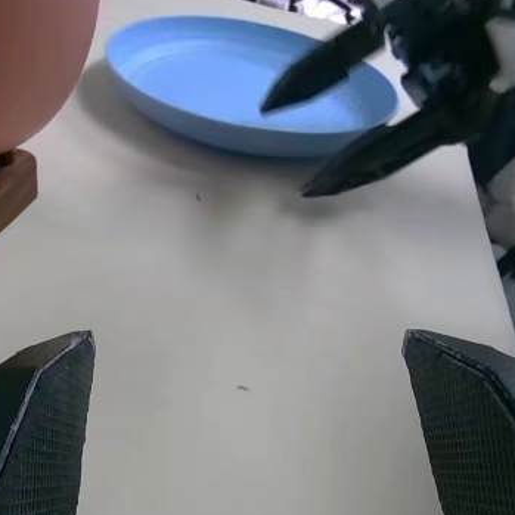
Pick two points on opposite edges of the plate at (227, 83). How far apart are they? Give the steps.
Physical size ~ 18.4 cm
Opposite edges: (107, 59), (391, 116)
Size in the image = sqrt((391 - 107)**2 + (116 - 59)**2) = 290 px
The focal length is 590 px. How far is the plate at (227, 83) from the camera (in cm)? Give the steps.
Distance from the camera = focal length * physical size / size in the image = 590 * 18.4 / 290 = 37.4 cm
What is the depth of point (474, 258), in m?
0.296
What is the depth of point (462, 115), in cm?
27.2
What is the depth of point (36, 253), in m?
0.247
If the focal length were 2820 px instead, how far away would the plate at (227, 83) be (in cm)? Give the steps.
Distance from the camera = focal length * physical size / size in the image = 2820 * 18.4 / 290 = 178.9 cm
